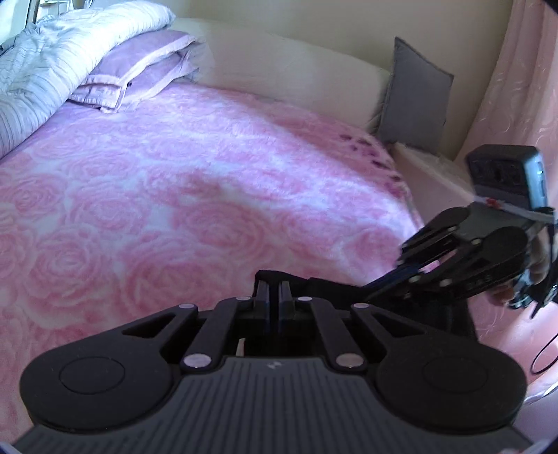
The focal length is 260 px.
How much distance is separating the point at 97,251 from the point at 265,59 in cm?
85.9

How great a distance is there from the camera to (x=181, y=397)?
0.153 ft

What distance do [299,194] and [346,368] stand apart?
36.7 centimetres

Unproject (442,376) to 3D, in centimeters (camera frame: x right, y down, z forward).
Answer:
(4.2, 3.7, 4.7)

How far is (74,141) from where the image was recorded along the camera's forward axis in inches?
15.10

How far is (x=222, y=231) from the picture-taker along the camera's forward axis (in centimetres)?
31.0

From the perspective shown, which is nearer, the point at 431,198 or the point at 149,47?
the point at 149,47

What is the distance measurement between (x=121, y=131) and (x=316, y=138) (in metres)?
0.466

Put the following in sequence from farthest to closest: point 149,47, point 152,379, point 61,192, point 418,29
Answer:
point 418,29, point 149,47, point 61,192, point 152,379

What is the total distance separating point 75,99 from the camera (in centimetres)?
49.4

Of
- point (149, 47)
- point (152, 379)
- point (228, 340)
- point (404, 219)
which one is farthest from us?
point (149, 47)

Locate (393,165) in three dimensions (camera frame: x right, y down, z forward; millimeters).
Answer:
(324, -169, 652)

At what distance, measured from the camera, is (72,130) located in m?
0.411

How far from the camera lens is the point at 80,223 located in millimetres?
257

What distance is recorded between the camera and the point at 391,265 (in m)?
0.334

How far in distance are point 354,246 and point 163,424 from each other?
13.23 inches

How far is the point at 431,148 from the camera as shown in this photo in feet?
2.968

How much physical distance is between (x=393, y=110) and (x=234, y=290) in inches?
34.73

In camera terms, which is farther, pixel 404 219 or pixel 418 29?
pixel 418 29

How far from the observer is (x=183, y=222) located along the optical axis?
0.305 metres

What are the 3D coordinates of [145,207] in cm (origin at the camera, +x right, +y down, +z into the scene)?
(-16.8, -2.5, 30.9)

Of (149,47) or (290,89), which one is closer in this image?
(149,47)

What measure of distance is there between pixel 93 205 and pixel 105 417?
33.1 centimetres
